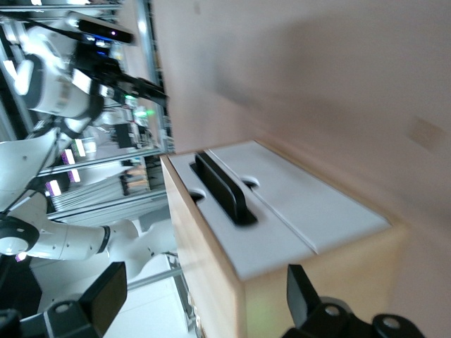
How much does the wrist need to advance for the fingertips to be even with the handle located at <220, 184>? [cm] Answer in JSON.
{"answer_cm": 20.5}

